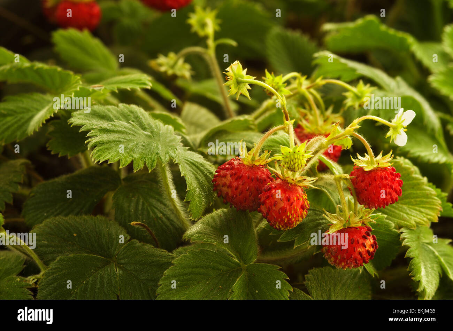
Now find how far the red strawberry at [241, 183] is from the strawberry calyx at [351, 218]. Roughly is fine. 3cm
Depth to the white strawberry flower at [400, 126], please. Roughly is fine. 15cm
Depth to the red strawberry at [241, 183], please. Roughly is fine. 16cm
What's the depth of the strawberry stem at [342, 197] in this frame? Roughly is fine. 15cm
